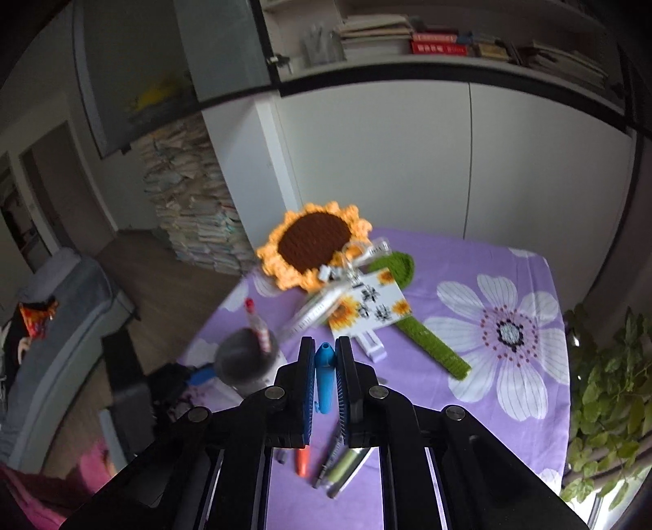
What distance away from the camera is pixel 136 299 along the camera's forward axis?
142.6cm

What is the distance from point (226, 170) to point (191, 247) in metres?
0.860

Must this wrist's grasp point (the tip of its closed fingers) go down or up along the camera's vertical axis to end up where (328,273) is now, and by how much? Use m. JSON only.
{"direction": "up", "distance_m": 0.044}

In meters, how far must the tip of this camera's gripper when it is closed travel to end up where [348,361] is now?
0.032

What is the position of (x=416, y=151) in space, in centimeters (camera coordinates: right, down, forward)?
(23.5, -32.4, 54.9)

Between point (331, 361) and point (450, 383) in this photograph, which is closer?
point (331, 361)

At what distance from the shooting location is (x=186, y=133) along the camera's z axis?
32.08 inches

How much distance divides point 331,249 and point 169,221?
1418 millimetres

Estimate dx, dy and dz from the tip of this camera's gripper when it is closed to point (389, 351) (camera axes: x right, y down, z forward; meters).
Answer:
(0.086, 0.060, 0.187)

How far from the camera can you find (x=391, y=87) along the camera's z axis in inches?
17.89

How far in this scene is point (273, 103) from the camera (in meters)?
0.596

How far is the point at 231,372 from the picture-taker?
23.0 cm

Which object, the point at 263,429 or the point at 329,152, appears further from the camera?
the point at 329,152

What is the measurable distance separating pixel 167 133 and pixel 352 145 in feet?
3.045

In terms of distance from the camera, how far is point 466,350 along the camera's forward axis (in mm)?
289

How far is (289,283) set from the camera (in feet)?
1.324

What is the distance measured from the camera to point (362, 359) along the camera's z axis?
1.029 feet

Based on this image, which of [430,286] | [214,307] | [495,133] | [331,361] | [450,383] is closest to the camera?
[331,361]

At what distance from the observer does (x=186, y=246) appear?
4.789 ft

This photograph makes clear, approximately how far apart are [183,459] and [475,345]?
347 mm

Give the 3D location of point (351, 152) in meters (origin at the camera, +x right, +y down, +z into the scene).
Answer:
(0.075, -0.347, 0.626)

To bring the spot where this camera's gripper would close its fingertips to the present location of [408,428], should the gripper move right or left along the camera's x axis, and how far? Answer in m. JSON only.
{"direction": "right", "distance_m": 0.023}

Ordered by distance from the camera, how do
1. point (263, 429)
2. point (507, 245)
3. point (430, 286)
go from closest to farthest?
point (263, 429), point (430, 286), point (507, 245)

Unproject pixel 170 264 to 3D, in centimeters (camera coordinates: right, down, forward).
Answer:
(-115.9, -10.6, 165.0)

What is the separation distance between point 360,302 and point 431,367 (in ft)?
0.438

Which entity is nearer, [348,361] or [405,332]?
[348,361]

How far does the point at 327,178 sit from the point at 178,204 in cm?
96.1
